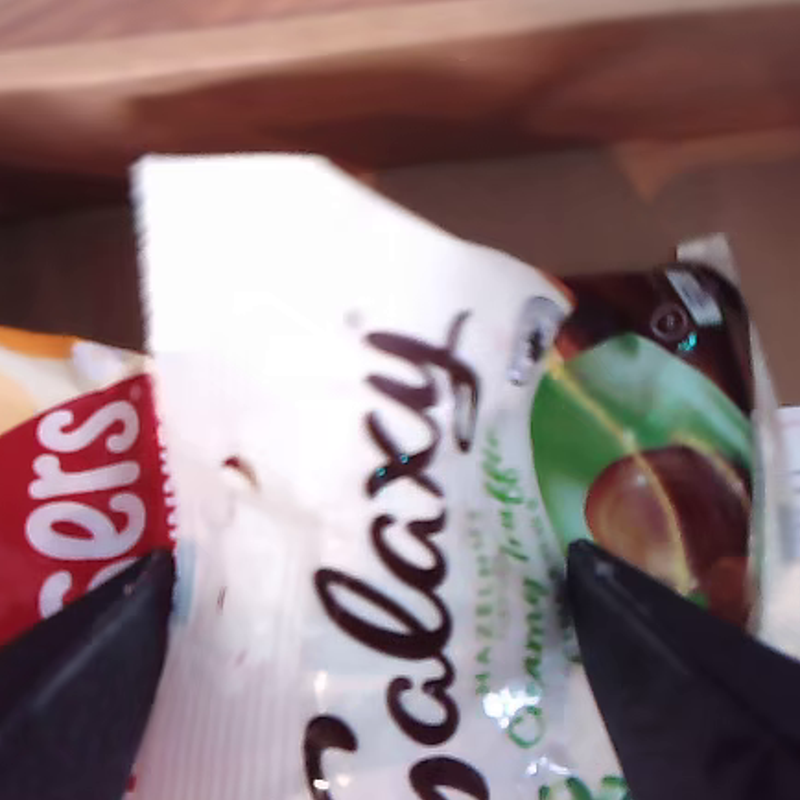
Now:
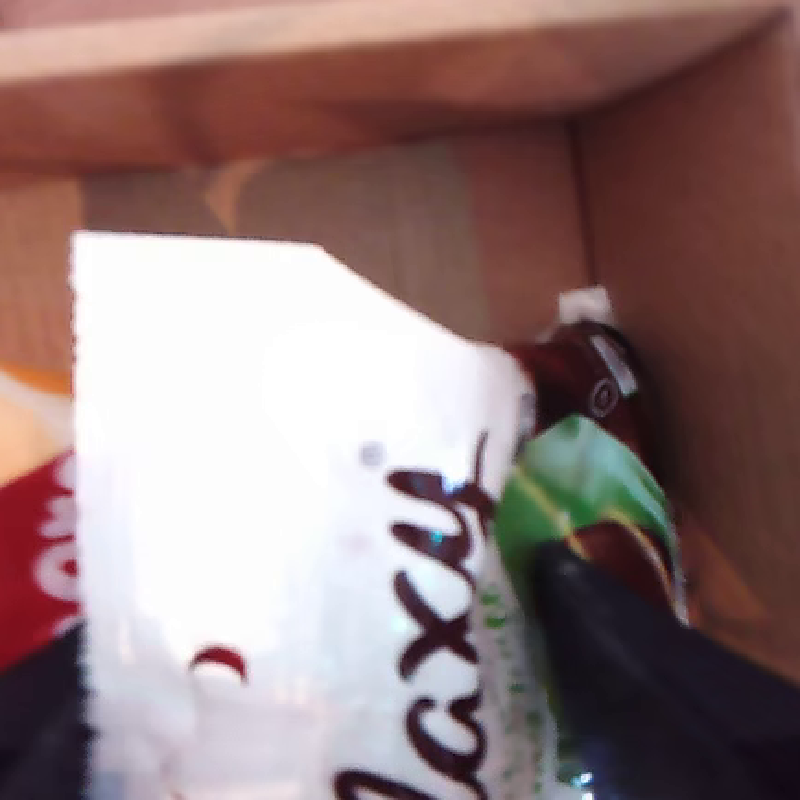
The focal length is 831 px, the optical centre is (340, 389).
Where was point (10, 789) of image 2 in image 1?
on the gripper
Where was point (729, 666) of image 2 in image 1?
on the gripper
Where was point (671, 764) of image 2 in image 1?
on the gripper
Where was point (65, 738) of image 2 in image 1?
on the gripper
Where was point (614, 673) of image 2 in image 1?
on the gripper
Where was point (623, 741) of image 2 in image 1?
on the gripper
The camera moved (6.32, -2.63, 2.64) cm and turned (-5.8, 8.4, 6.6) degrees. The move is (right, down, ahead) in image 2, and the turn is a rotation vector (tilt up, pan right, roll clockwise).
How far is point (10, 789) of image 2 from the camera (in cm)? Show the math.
Match in image 1: it moves with the camera, so can't triangulate
Estimated depth ≈ 7.4 cm
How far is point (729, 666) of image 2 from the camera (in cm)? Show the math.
Match in image 1: it moves with the camera, so can't triangulate
Estimated depth ≈ 9.0 cm
